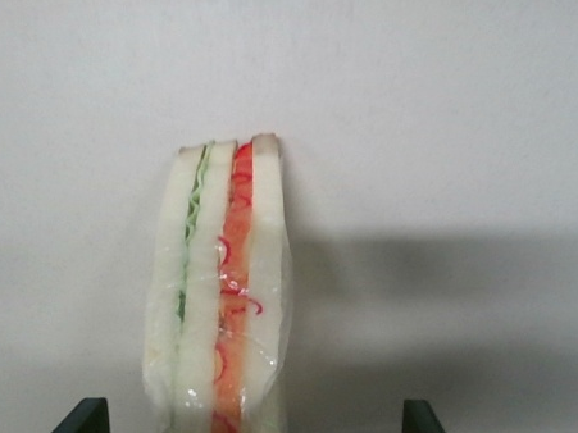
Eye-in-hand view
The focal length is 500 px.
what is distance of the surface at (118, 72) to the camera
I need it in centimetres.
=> The depth is 23.2 centimetres.
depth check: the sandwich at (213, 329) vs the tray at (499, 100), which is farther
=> Farther: the tray
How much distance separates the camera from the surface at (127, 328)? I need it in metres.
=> Approximately 0.249 metres.
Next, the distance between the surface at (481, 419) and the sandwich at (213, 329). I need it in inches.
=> Estimated: 6.4 inches.
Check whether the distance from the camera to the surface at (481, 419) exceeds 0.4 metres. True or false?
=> False
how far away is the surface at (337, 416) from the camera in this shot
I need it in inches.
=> Roughly 9.8 inches from the viewpoint.
